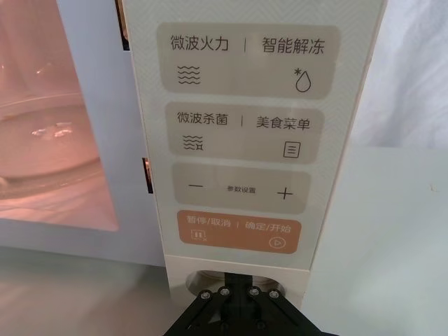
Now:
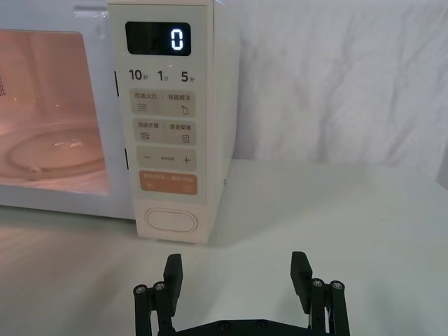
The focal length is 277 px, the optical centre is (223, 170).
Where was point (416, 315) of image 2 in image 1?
out of view
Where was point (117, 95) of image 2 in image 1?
[125, 47]
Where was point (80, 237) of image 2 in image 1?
[74, 300]
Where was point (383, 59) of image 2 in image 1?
out of view
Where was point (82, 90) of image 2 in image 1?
[69, 50]
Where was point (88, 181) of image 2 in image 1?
[82, 201]
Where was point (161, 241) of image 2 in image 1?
hidden
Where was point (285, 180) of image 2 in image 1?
[366, 177]
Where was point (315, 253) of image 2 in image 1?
out of view
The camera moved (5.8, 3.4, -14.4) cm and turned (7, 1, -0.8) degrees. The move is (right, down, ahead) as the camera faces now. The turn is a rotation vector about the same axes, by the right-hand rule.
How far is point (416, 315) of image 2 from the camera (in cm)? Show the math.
Match in image 1: out of view, so can't triangulate
Estimated depth ≈ 24.7 cm
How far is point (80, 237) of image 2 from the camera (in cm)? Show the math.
Match in image 1: (74, 300)
Lens distortion: small
Without the rotation = (74, 300) rotated by (-7, -1, 0.8) degrees = (55, 343)
Disparity in y = 343 − 237 = 106 px
Pixels from centre = 343 − 170 = 173 px
Depth = (focal length × move down − pixels from centre × move ahead) ÷ disparity = (277 × 3.4 − 173 × (-14.4)) ÷ 106 = (941.8 − (-2491.2)) ÷ 106 = 3433 ÷ 106 = 32.4 cm
